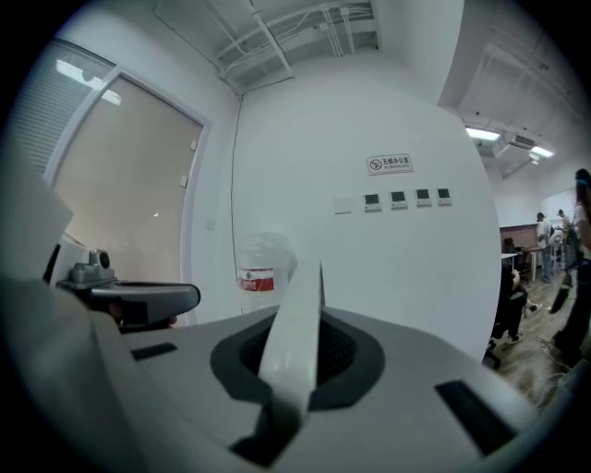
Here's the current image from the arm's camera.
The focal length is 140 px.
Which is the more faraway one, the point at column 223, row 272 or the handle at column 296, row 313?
the point at column 223, row 272

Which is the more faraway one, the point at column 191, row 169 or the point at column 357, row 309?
the point at column 191, row 169

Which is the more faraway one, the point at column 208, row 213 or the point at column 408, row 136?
the point at column 208, row 213

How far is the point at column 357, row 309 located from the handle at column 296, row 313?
71.5 cm

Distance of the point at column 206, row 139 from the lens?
102.8 cm

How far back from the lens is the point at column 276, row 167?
92.2 cm

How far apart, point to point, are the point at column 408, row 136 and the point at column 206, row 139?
161.9 cm

